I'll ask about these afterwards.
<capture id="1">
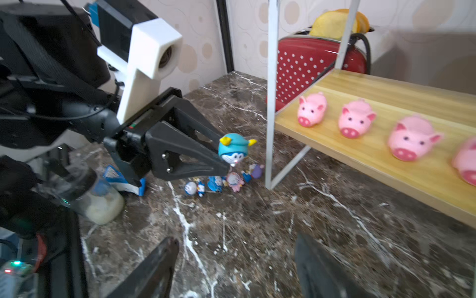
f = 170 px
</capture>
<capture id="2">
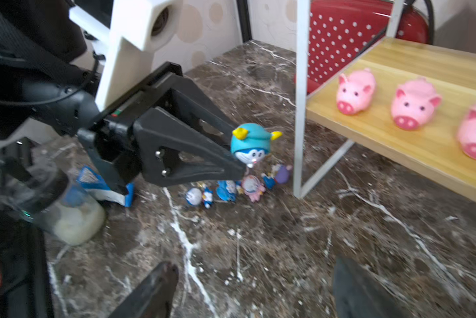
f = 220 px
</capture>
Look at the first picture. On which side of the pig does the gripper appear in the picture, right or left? Left
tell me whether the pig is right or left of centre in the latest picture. Right
